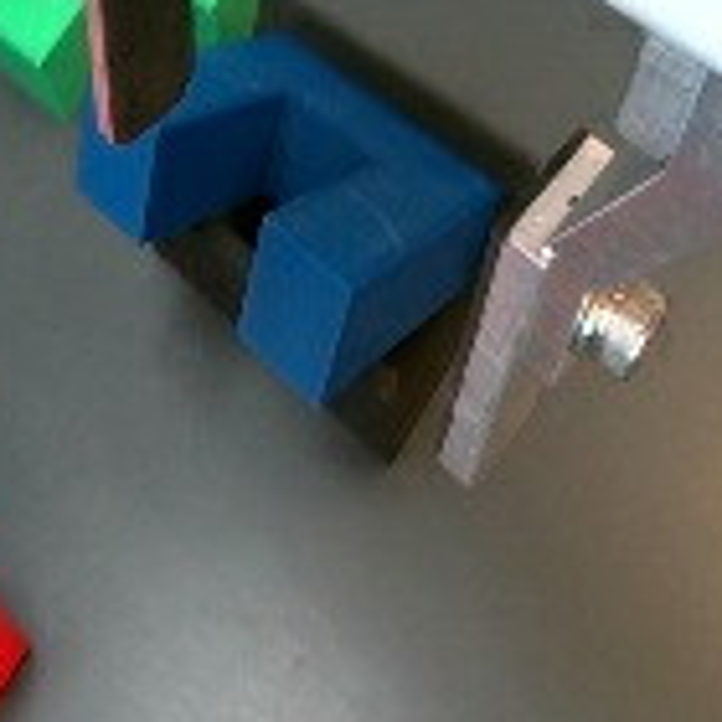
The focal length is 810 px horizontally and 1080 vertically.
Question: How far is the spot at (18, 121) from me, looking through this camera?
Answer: 35.2 cm.

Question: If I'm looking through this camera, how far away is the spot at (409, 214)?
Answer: 24.7 cm.

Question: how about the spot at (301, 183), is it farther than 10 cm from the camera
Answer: Yes.

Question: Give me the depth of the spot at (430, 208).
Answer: 25.5 cm.

